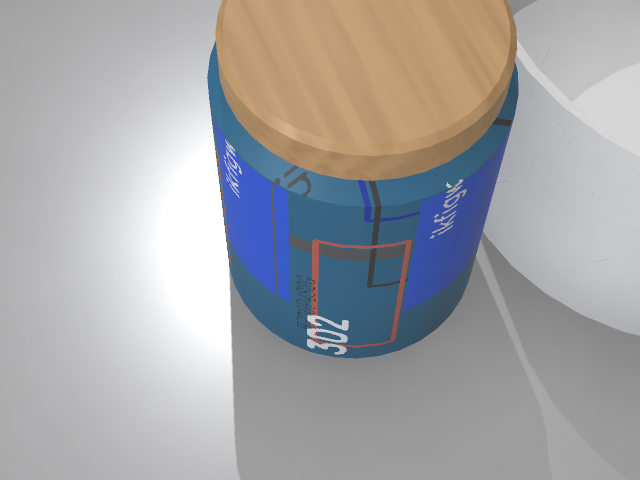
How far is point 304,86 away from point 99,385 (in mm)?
141

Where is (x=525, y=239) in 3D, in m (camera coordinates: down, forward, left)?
(0.000, 0.370, -0.068)

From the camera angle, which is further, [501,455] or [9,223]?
[9,223]

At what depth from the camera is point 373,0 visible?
29.1 cm

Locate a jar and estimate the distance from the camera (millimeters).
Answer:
(358, 160), 271 millimeters

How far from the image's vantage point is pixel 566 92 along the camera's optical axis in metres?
0.423

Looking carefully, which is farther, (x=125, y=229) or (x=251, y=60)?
(x=125, y=229)

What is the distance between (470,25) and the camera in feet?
0.943

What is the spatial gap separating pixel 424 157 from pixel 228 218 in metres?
0.084

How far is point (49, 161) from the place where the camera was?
1.342ft

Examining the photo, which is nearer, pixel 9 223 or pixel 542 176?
pixel 542 176

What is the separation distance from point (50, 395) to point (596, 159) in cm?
18.7

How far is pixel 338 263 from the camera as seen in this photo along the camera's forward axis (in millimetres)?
310

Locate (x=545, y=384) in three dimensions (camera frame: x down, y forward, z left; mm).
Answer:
(48, 368, -74)

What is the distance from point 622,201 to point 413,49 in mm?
81

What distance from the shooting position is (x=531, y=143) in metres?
0.332

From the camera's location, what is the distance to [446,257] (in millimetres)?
324

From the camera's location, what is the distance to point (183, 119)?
16.50 inches
